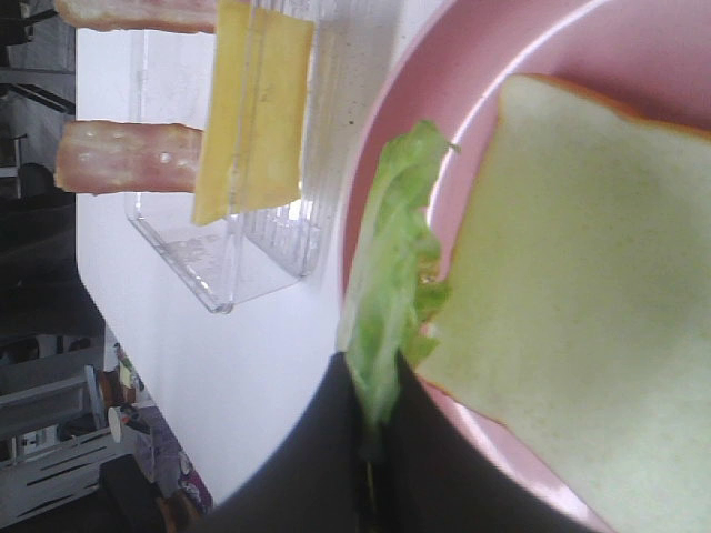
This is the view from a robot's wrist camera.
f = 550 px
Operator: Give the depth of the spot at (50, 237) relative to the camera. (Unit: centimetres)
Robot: 155.2 cm.
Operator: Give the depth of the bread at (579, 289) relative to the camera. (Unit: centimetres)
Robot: 14.4 cm.
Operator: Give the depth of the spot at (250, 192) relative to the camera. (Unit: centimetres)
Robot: 24.6 cm.
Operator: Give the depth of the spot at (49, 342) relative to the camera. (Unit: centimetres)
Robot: 342.7 cm.
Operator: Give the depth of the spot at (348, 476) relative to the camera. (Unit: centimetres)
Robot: 7.4 cm.
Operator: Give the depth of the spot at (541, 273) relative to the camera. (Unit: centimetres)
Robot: 15.2 cm.
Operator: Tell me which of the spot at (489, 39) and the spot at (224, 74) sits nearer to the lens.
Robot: The spot at (489, 39).
